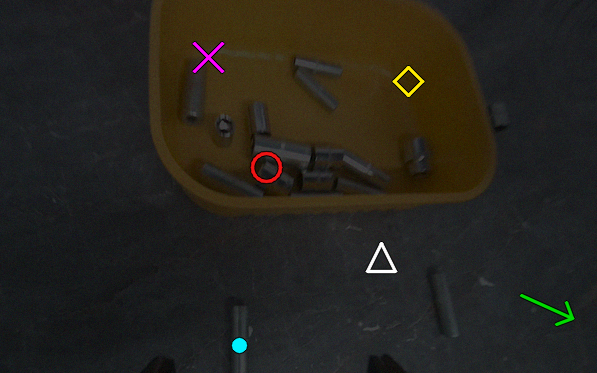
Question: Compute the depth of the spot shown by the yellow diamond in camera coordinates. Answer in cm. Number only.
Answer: 30.7

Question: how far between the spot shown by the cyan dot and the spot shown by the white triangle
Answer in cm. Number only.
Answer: 13.4

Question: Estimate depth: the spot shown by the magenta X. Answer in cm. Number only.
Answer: 24.8

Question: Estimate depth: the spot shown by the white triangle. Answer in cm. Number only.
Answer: 25.3

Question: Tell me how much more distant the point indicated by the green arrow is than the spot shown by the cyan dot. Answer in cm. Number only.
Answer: 12.0

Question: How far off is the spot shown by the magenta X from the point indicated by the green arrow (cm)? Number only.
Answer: 41.0

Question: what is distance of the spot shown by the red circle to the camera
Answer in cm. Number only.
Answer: 21.8

